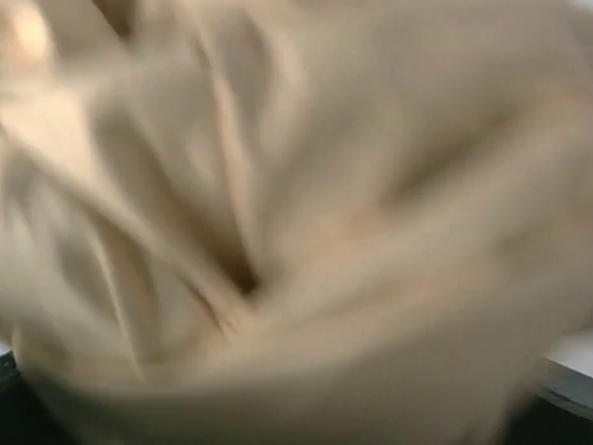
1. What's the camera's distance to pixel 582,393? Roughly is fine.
about 0.08 m
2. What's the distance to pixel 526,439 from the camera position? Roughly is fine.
about 0.08 m
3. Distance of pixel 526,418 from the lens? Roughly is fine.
about 0.09 m
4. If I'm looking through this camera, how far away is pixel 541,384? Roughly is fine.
about 0.09 m
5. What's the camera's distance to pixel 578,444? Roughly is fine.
about 0.07 m
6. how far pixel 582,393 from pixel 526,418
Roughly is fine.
about 0.01 m
